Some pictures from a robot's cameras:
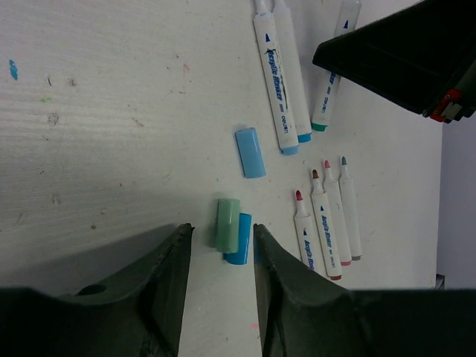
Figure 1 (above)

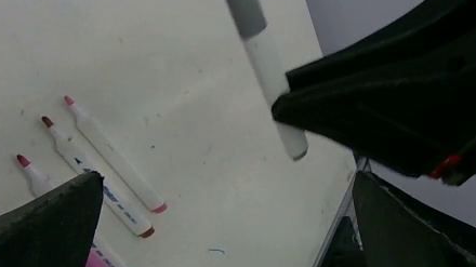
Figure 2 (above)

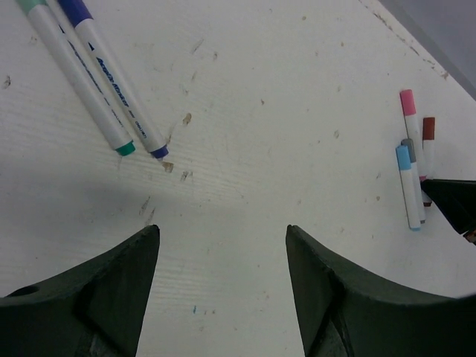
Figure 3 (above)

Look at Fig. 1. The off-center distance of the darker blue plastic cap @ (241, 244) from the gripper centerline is 0.7 cm to the right.
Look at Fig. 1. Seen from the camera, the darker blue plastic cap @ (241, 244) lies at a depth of 17.3 cm.
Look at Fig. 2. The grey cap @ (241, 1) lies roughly 6.5 cm from the fingertips.
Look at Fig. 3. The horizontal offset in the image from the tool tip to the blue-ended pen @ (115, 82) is 7.1 cm to the left.
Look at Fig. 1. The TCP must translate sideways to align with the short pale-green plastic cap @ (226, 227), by 0.1 cm to the left.
